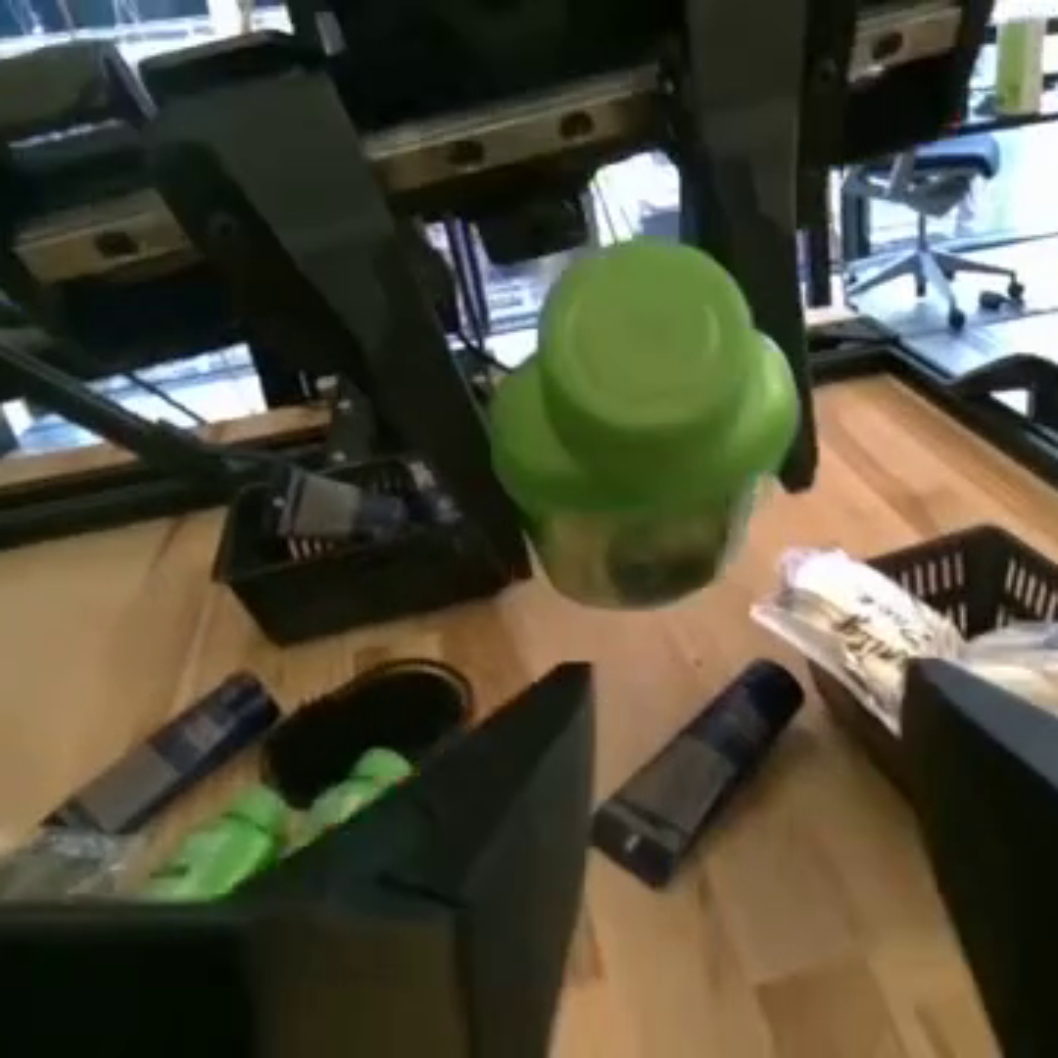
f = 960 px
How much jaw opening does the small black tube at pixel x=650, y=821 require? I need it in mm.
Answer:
31 millimetres
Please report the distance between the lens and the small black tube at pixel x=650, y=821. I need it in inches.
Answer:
14 inches
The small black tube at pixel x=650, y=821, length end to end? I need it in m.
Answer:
0.10 metres
